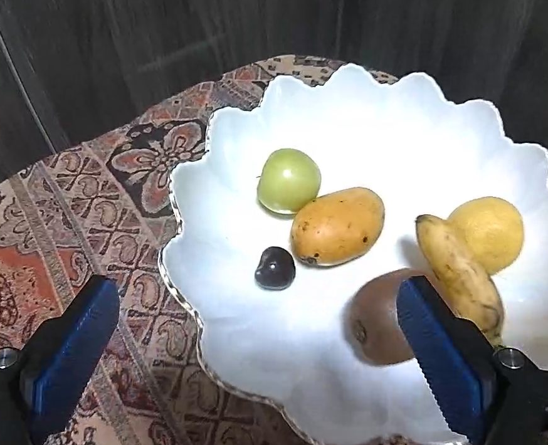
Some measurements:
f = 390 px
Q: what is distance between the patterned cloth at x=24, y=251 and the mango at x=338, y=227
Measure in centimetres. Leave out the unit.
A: 25.1
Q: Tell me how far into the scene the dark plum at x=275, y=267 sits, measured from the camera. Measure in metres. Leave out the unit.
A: 0.246
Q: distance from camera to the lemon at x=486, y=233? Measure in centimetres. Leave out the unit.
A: 22.5
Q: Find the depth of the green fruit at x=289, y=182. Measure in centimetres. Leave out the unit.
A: 26.2
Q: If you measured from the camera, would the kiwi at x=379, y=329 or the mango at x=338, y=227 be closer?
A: kiwi
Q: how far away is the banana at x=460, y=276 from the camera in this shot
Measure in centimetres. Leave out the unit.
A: 21.5
